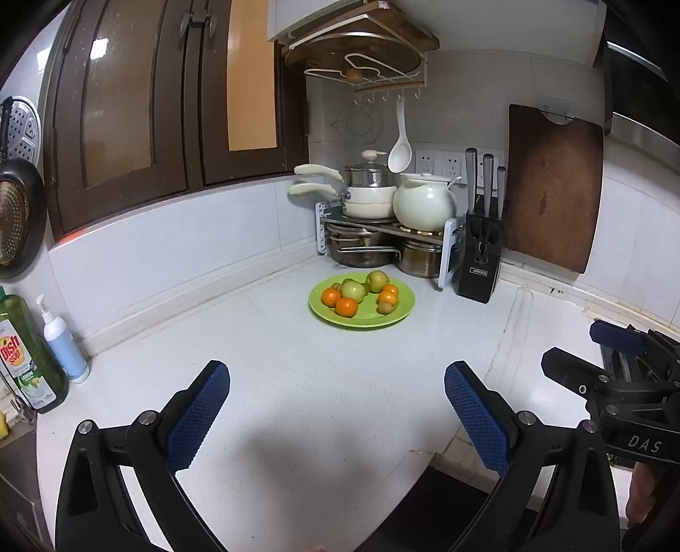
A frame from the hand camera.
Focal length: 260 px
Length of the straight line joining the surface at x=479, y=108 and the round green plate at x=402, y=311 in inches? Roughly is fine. Roughly 23 in
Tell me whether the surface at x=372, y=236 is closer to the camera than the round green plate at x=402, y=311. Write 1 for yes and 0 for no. 0
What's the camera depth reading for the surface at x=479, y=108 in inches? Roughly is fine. Roughly 19 in
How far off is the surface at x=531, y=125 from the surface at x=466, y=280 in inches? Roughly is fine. Roughly 17 in
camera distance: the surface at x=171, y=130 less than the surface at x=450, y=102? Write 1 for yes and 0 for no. 1
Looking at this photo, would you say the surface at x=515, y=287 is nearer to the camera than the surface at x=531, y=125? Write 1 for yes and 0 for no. 0
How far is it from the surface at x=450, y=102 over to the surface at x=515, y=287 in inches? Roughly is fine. Roughly 21 in
